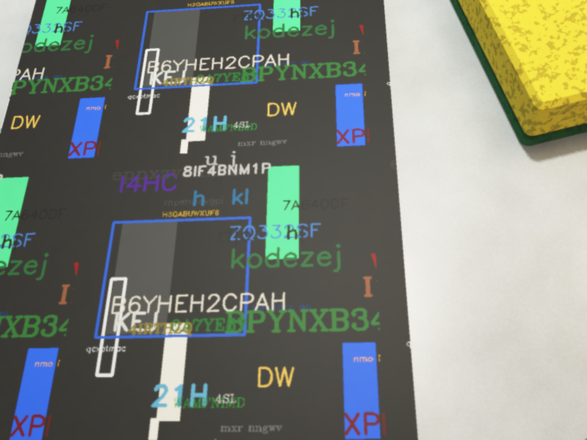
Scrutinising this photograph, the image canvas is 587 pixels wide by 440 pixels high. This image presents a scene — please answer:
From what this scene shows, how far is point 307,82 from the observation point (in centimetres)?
24.3

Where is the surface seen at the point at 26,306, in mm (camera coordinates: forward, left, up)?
(210, 89, -29)

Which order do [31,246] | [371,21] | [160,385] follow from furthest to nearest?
1. [371,21]
2. [31,246]
3. [160,385]

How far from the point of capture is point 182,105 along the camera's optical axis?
24.4 cm

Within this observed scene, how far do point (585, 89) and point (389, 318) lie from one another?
11.2cm

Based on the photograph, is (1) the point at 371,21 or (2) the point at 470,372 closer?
(2) the point at 470,372

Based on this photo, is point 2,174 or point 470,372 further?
point 2,174

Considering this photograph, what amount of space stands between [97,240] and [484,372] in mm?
139

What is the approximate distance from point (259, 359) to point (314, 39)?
0.430 feet

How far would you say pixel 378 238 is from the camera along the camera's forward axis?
210mm

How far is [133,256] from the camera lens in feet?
0.706

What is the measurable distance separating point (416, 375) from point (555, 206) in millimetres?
84

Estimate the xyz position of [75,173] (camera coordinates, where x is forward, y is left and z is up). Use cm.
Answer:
(23.3, 8.1, 1.7)

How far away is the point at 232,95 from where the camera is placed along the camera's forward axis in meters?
0.243

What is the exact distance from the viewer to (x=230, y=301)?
0.670 ft

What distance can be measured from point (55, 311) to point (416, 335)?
122 mm

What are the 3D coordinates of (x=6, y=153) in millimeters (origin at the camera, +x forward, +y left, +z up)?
(241, 110, 25)

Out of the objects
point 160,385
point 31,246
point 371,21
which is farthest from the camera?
point 371,21

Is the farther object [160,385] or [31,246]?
[31,246]

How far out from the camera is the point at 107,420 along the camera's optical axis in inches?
7.49

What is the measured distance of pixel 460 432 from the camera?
20.2cm

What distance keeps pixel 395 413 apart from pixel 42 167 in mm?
154

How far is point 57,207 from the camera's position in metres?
0.227
